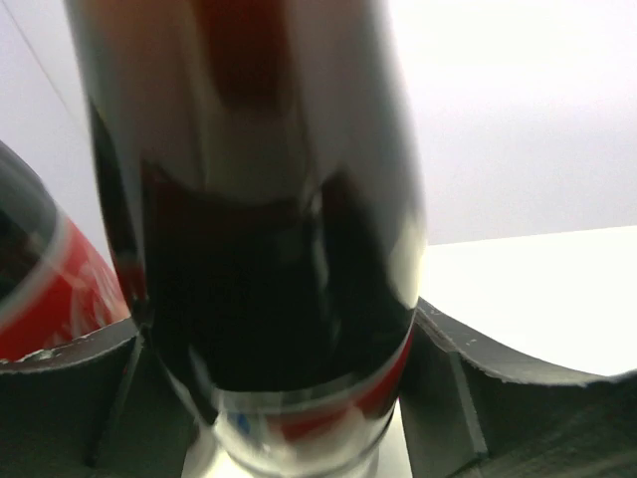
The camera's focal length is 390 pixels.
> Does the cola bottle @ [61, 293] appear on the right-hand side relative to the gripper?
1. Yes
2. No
2.
